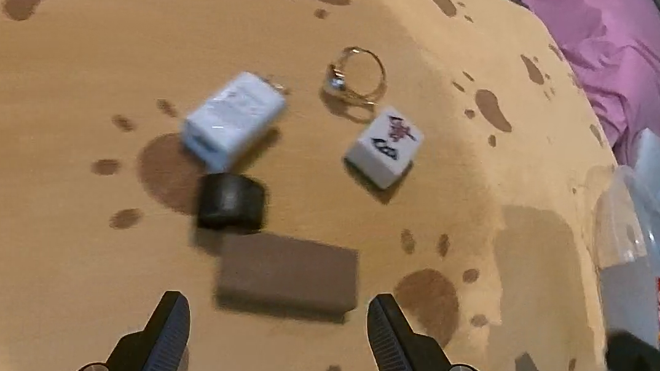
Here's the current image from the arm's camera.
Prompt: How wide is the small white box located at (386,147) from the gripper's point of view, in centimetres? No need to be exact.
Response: 3 cm

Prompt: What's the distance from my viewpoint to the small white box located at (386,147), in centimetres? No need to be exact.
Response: 19 cm

